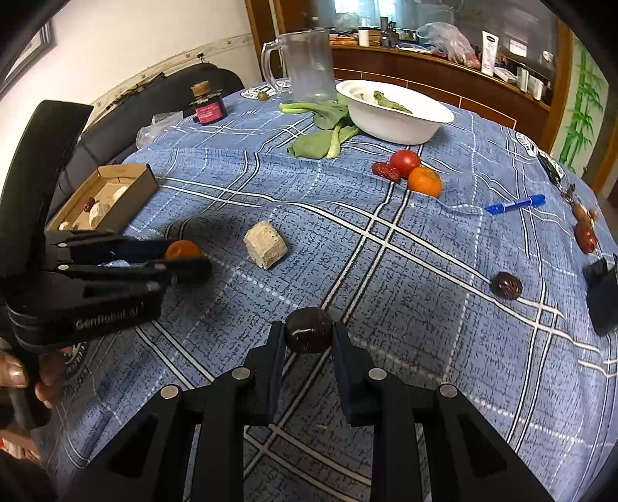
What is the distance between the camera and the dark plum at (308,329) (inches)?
Its depth is about 4.3 inches.
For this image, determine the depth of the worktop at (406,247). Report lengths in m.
About 0.161 metres from the camera.
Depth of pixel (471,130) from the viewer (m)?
0.264 metres from the camera.
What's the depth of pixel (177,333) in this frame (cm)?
About 14.7 centimetres.
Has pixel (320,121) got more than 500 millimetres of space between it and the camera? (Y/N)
N
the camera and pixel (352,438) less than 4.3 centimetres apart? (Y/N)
N
